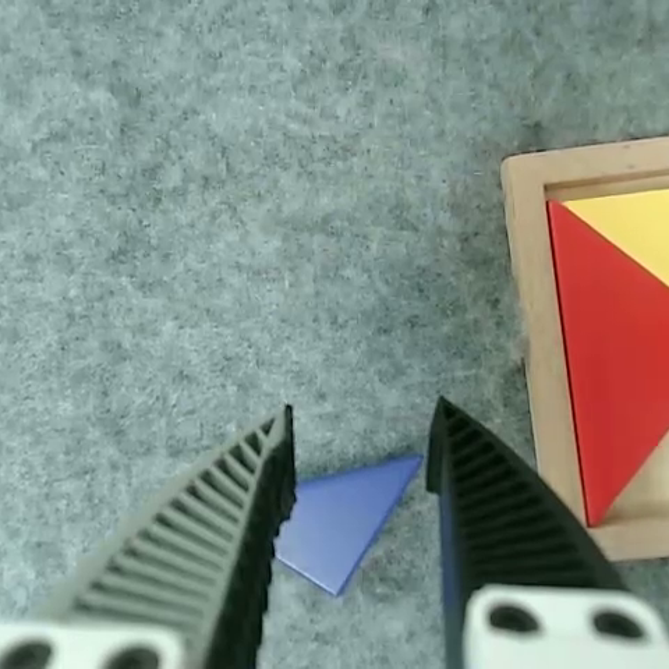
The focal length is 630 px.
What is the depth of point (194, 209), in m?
0.186
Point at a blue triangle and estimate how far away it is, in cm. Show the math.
Position in the image: (342, 519)
Edges: (304, 479), (381, 528)
Size in pixels = sqrt((381 - 304)**2 + (528 - 479)**2) = 91 px
Real size ~ 2.5 cm
Distance from the camera = focal length * real size / size in pixels = 630 * 2.5 / 91 = 17.3 cm
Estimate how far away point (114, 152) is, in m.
0.187
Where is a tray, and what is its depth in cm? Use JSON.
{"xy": [530, 322], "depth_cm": 18.1}
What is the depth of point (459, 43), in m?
0.178
